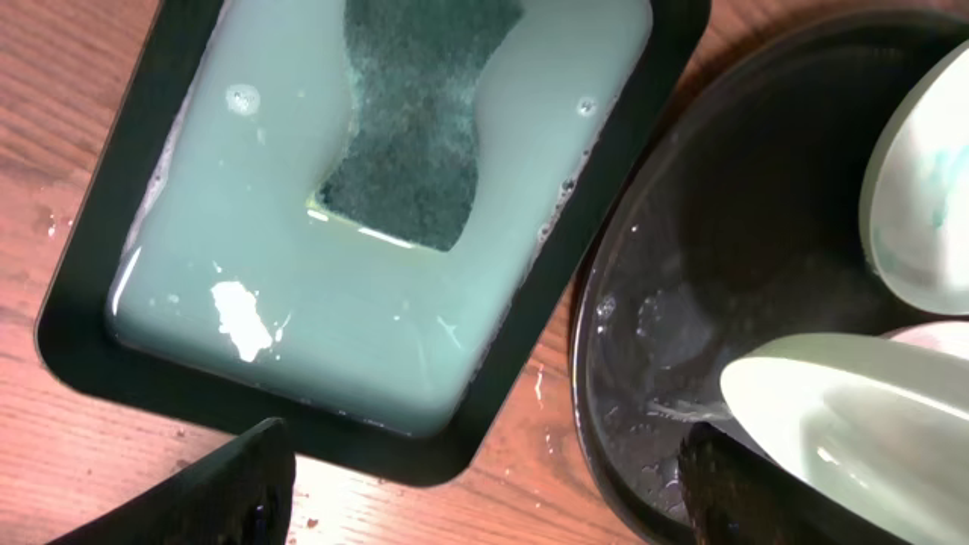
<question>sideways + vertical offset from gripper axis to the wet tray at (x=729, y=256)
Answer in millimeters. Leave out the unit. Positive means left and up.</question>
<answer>(-141, -45)</answer>
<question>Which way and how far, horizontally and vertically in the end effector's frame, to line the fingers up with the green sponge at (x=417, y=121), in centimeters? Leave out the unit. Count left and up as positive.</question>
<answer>(3.2, 3.5)</answer>
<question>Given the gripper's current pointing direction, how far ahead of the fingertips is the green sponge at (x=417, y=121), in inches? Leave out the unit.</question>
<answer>6.4</answer>
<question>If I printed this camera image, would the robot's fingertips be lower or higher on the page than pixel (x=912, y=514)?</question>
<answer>higher</answer>
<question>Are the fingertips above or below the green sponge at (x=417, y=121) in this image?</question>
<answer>below</answer>
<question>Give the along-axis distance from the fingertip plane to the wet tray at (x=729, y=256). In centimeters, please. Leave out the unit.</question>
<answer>19.2</answer>
